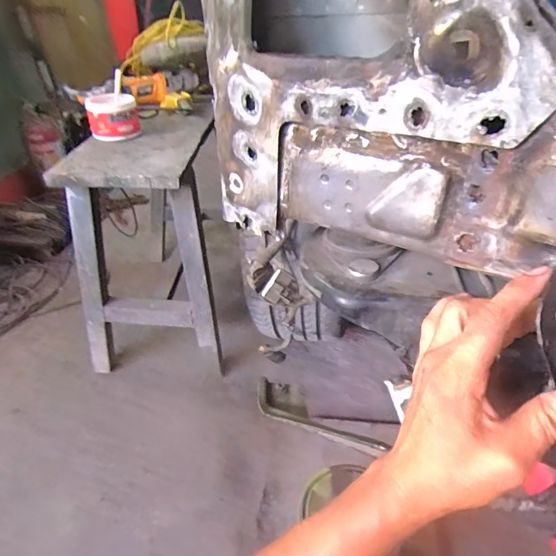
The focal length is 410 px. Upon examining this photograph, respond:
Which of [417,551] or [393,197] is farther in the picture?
[417,551]

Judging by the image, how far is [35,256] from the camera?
5.369 ft

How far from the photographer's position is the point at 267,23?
426mm

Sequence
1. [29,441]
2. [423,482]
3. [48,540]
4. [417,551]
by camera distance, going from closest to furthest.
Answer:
[423,482] → [417,551] → [48,540] → [29,441]

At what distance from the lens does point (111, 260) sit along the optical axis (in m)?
1.646

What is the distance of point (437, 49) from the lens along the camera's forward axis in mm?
251

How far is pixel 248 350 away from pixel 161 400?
283mm

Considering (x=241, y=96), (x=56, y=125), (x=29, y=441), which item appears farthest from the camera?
(x=56, y=125)

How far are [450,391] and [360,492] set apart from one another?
0.333 feet

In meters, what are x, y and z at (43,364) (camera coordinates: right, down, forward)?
(-0.677, 0.248, 1.183)

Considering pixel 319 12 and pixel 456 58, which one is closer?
pixel 456 58

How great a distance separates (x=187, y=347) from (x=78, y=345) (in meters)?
0.320

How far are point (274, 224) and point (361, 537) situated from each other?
0.850ft

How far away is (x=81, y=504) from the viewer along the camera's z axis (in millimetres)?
872

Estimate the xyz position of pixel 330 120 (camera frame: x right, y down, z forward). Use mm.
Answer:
(40, -119, 309)

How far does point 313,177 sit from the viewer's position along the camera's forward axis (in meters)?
0.345

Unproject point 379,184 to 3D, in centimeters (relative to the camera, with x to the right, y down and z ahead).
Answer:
(7.7, -7.1, 31.3)

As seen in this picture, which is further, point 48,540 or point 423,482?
point 48,540

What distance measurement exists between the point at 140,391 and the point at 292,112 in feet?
3.305

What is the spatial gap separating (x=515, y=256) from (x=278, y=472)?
86.1cm

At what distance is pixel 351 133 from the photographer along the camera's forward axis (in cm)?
31.2

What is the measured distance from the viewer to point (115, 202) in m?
2.121

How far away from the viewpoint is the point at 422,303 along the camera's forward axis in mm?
329
